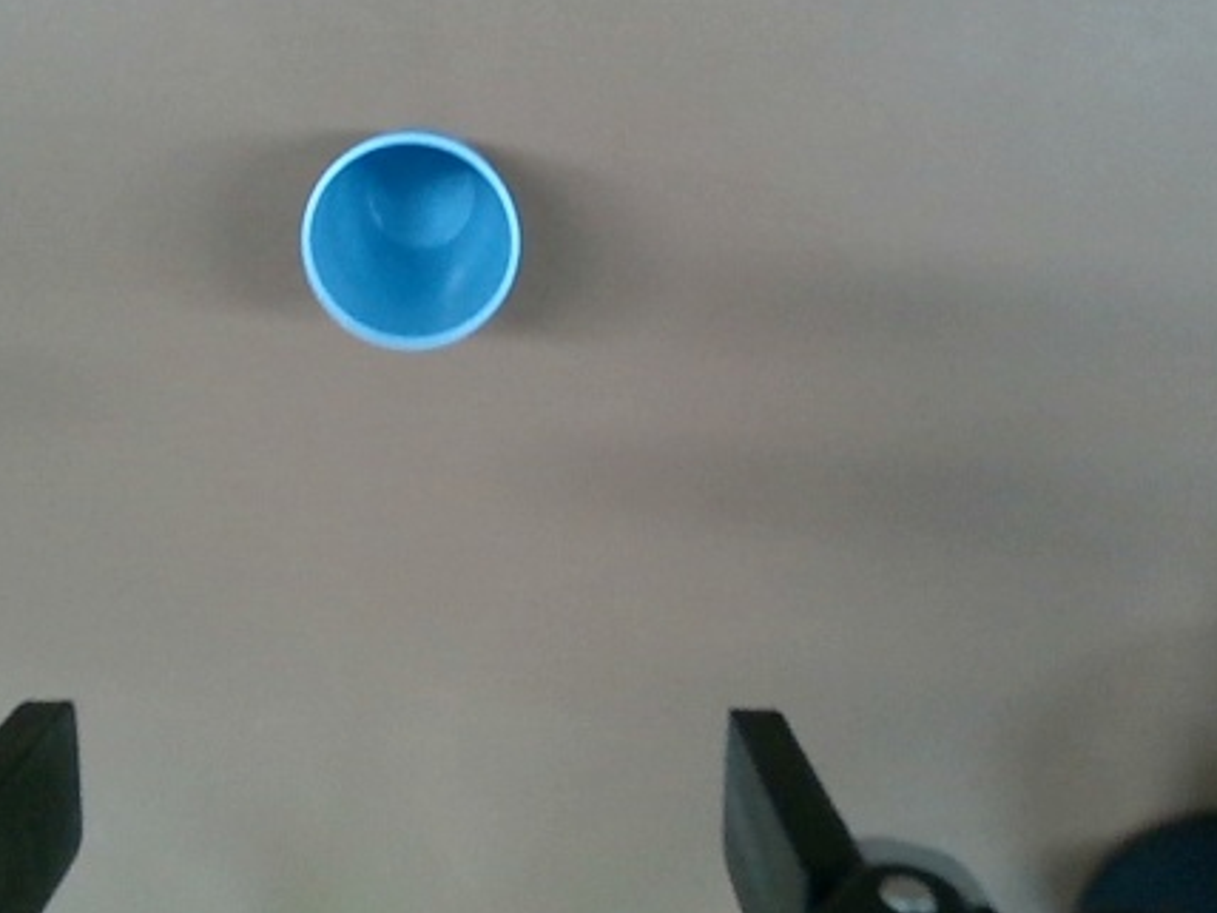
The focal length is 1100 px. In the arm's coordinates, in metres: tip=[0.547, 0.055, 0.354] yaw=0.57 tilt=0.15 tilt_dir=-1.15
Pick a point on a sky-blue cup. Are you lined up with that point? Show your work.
Sky-blue cup: pixel (410, 228)
Spot straight below the gripper: (464, 312)
Gap right in the picture ~ -0.027 m
Gap up in the picture ~ 0.016 m
Picture right, in the arm's axes = (cos(yaw), sin(yaw)) = (cos(0.57), sin(0.57)) = (0.842, 0.540)
Picture up, in the arm's axes = (-sin(yaw), cos(yaw)) = (-0.540, 0.842)
Move = gap right * picture right + gap up * picture up = -0.027 * (0.842, 0.540) + 0.016 * (-0.540, 0.842) = (-0.031, -0.001) m
Target = tip + move = (0.547, 0.055) + (-0.031, -0.001) = (0.516, 0.054) m
Length of the move = sqrt((-0.031)**2 + (-0.001)**2) = 0.031 m
Lined up (within 0.02 m)? 0.031 >= 0.02, so no
